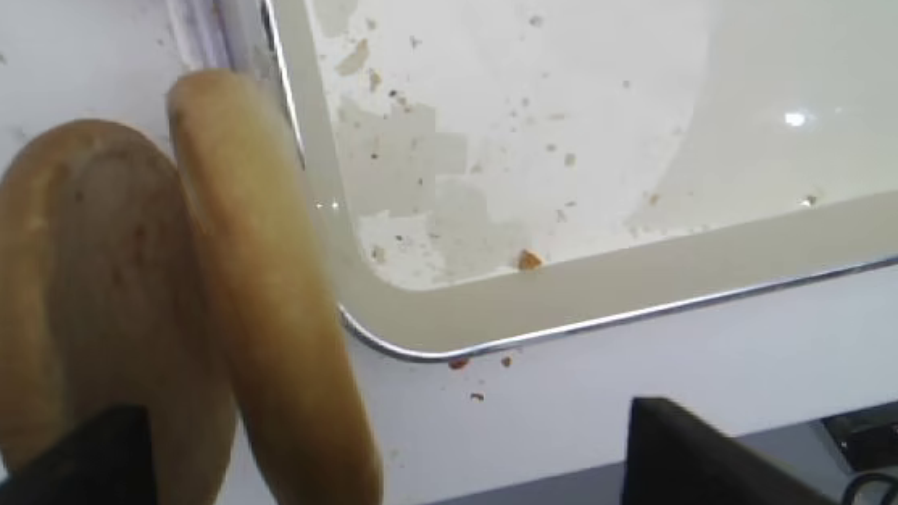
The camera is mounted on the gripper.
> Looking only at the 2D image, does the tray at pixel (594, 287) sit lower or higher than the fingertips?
higher
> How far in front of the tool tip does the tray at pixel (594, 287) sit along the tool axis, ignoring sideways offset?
about 9.2 cm
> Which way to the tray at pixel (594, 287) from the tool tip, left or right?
right
